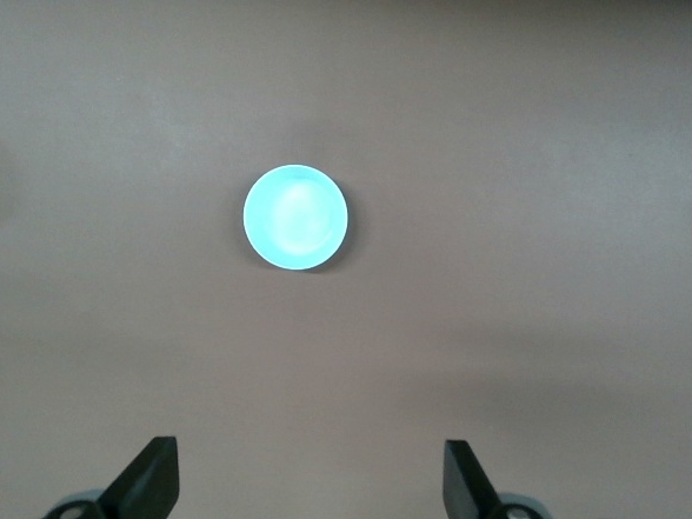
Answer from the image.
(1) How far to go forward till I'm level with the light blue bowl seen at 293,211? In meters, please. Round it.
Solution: 0.41 meters
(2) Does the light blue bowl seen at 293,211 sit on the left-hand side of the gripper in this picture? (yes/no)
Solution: Yes
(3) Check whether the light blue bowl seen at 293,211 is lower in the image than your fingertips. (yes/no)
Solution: No
